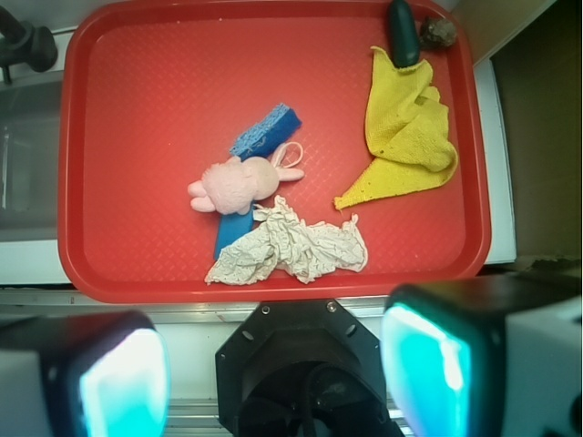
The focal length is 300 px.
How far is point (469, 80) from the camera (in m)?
0.285
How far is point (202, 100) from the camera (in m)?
0.290
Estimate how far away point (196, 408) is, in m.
0.274
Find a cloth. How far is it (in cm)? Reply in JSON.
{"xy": [405, 123], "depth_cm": 26.7}
